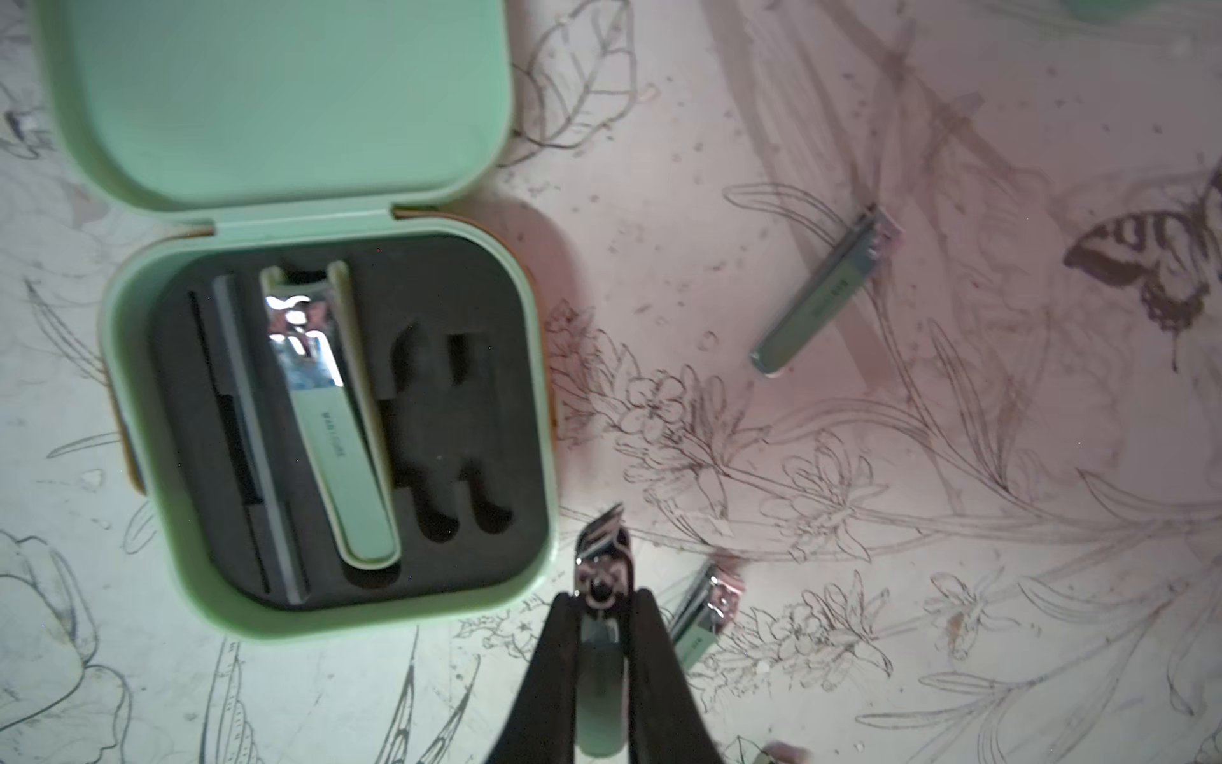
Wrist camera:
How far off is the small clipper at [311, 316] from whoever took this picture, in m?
Approximately 0.11 m.
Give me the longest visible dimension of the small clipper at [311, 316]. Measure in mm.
Approximately 80 mm.
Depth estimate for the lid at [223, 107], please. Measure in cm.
Approximately 11 cm.
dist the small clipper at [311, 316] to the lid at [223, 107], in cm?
Approximately 6 cm.
